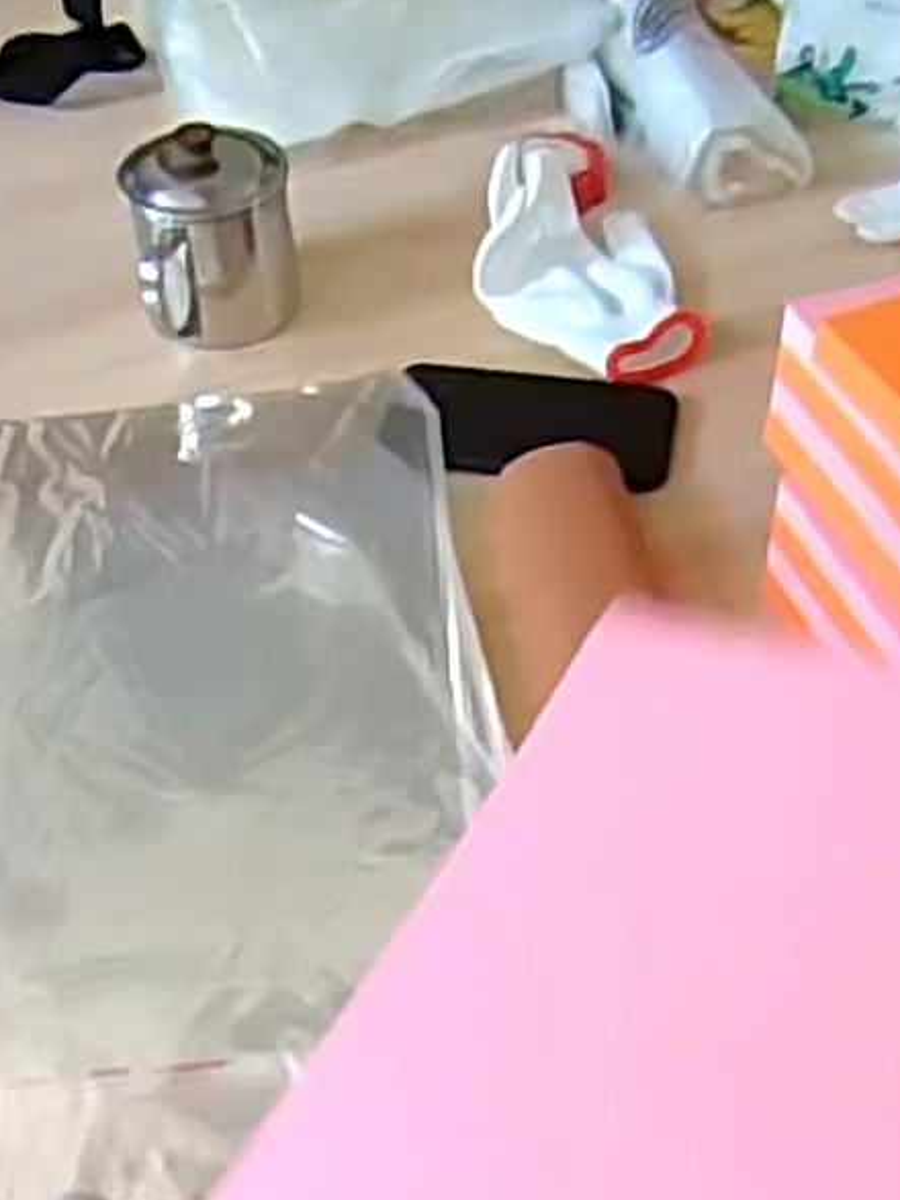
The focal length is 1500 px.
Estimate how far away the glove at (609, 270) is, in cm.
86.5
